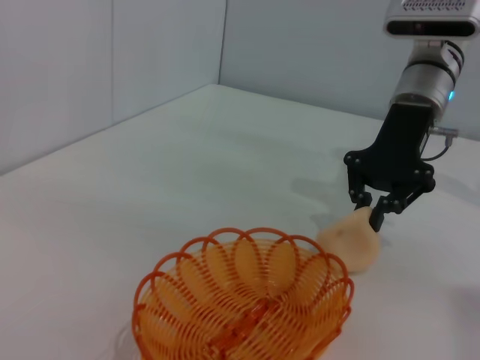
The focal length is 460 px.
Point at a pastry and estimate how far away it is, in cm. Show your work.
Pixel: (349, 241)
Edge pixels: (340, 220), (369, 266)
Apparent size = √((369 − 340)² + (266 − 220)²) = 54 px
Actual size ≈ 5.1 cm
Distance from the camera = focal length × actual size ÷ apparent size = 460 × 5.1 ÷ 54 = 43.4 cm
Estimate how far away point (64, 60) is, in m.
0.558
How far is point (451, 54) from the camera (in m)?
0.493
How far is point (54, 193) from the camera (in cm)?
50.1
